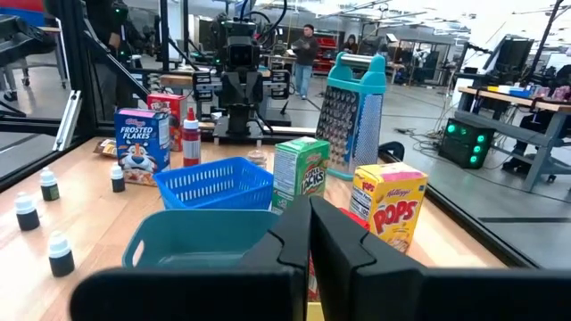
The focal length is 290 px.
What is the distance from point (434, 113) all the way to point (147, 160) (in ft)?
16.858

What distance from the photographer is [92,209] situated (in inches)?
16.34

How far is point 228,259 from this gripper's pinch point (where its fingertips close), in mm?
250

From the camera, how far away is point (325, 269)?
0.084 m

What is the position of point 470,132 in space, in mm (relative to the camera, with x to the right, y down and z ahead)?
(2081, -300, 3213)

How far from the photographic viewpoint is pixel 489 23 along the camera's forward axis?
3.641 metres

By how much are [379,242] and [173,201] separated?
1.088 ft

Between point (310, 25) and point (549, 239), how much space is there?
346.4cm

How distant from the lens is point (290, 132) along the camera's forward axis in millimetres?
834

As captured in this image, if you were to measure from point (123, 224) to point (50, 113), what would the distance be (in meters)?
3.381

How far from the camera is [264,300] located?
0.111ft

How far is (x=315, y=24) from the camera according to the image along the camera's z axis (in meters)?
4.113

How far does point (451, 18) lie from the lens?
150.52 inches

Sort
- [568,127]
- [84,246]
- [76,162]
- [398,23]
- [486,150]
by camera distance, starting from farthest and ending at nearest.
[398,23] > [486,150] > [568,127] > [76,162] > [84,246]

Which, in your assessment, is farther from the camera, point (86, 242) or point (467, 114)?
point (467, 114)

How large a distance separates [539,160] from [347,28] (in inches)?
108.54

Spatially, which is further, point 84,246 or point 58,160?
point 58,160

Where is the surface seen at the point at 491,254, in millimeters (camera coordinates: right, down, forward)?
(289, 133, 400)

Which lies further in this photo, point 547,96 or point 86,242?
point 547,96

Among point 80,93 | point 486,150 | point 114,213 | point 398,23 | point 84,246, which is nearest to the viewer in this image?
point 84,246

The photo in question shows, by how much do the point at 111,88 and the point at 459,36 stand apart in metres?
4.588

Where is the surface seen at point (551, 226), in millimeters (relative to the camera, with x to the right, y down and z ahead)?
(2037, 509, 2189)

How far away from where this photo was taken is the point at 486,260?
38.7 cm

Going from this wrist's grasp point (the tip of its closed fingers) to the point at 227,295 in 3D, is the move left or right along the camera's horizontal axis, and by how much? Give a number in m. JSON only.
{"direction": "left", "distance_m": 0.017}

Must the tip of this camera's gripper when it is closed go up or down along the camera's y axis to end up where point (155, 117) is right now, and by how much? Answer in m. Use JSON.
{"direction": "up", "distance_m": 0.085}

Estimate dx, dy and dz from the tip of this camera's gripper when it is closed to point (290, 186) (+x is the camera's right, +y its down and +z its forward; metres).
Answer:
(-0.002, 0.017, 0.272)

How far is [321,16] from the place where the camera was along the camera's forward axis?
406.5cm
